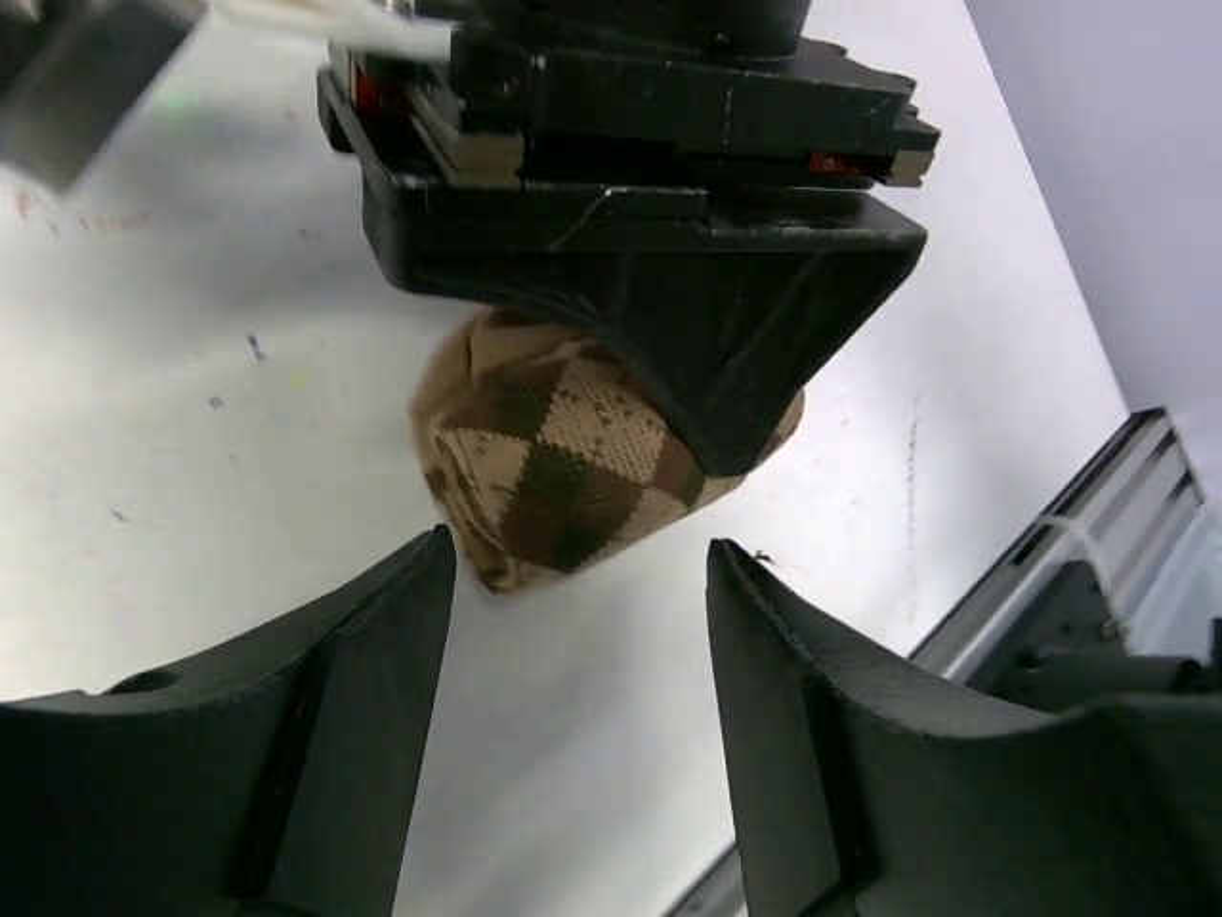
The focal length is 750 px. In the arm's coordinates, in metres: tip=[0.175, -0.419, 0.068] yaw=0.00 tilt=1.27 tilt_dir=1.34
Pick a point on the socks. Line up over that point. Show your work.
Socks: pixel (554, 469)
Spot straight below the gripper: (527, 566)
Offset right in the picture ≈ 0.000 m
Offset up in the picture ≈ 0.020 m
Picture right, in the arm's axes = (cos(yaw), sin(yaw)) = (cos(0.00), sin(0.00)) = (1.000, 0.000)
Picture up, in the arm's axes = (-sin(yaw), cos(yaw)) = (0.000, 1.000)
Move = offset right × picture right + offset up × picture up = 0.000 × (1.000, 0.000) + 0.020 × (0.000, 1.000) = (0.000, 0.020) m
New position = tip + move = (0.175, -0.419) + (0.000, 0.020) = (0.175, -0.399) m
Distance to move = √(0.000² + 0.020²) = 0.02000 m
Lined up already (within 0.02 m)? 0.02000 ≥ 0.02, so no
